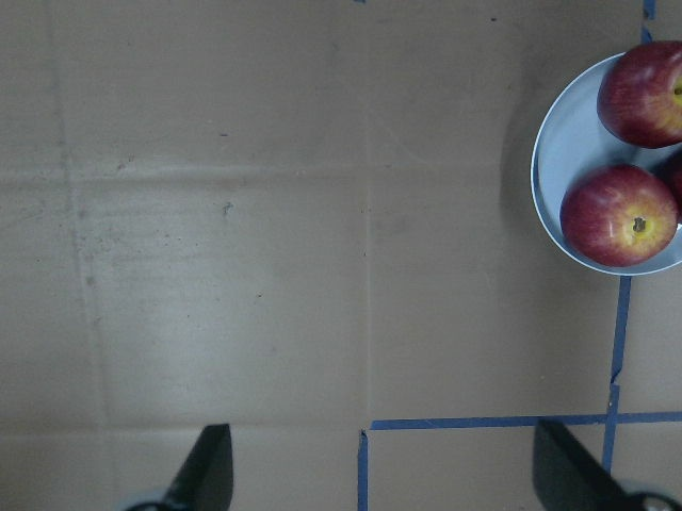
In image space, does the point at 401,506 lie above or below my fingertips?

In the photo, the point at 401,506 is below the fingertips.

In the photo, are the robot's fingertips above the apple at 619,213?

No.

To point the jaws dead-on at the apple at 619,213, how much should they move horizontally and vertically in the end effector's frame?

Move the gripper 0.190 meters right and 0.068 meters up.

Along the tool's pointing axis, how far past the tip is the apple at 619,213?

0.214 meters in the pointing direction.

